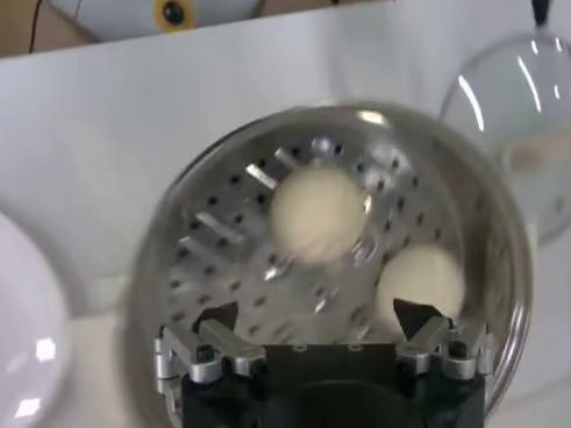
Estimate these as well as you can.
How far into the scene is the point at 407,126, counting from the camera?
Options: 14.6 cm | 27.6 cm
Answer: 27.6 cm
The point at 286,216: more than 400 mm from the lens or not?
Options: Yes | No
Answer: No
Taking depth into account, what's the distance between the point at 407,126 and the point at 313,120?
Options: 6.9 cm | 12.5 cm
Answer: 6.9 cm
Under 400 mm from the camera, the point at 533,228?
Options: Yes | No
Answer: No
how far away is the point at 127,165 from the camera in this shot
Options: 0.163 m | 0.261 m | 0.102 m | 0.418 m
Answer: 0.418 m
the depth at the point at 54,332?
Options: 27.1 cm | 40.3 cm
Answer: 40.3 cm
